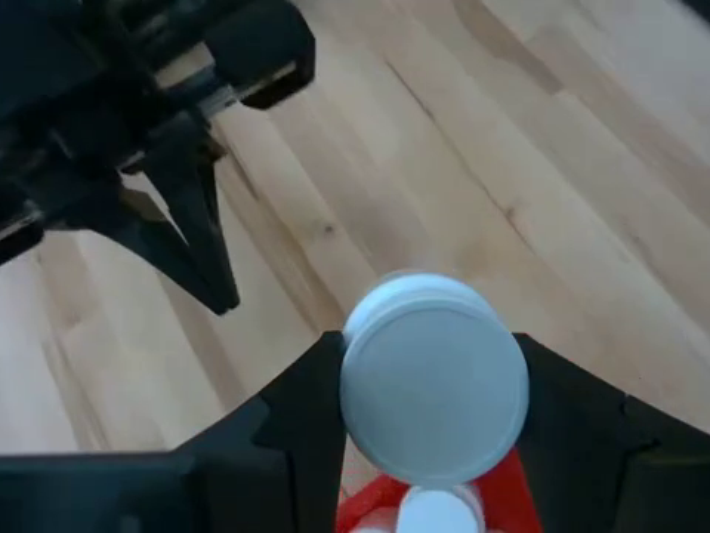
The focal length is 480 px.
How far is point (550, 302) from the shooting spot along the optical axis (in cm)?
28.3

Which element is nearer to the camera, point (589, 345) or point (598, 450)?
point (598, 450)

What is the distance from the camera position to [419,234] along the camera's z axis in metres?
0.315

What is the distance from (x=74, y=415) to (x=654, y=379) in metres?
0.374

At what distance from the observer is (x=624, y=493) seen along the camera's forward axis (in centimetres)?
5.9

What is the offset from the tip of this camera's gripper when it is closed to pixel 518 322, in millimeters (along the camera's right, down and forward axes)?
(82, 13, 176)

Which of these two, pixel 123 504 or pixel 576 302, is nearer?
pixel 123 504

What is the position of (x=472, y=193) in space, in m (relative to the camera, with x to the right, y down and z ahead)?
(0.078, -0.049, 0.314)

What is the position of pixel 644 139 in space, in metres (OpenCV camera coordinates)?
(0.185, -0.081, 0.295)

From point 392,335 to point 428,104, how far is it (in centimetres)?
28.9

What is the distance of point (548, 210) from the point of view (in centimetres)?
29.8

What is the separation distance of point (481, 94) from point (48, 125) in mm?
263

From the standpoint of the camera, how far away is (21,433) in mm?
347

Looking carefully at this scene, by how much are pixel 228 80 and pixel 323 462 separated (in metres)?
0.168

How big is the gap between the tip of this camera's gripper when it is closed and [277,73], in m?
0.145

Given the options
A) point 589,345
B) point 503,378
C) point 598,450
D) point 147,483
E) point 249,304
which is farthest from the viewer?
point 249,304

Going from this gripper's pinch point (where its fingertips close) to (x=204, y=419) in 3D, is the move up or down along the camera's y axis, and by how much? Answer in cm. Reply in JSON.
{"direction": "down", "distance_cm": 8.0}

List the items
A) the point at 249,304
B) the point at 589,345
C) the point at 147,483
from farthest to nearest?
the point at 249,304, the point at 589,345, the point at 147,483

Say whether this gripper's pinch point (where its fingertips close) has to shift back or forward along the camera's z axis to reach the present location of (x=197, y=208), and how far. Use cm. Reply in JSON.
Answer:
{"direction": "forward", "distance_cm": 9.9}

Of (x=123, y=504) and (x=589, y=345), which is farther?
(x=589, y=345)

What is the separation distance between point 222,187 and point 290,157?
56 mm

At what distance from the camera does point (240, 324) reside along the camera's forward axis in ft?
1.078

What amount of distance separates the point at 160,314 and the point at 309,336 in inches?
4.47

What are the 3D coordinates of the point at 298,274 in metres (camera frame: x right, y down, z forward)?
(-0.038, 0.006, 0.328)

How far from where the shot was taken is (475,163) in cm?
31.9

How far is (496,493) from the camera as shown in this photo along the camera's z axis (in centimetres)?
25.9

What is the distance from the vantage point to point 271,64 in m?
0.195
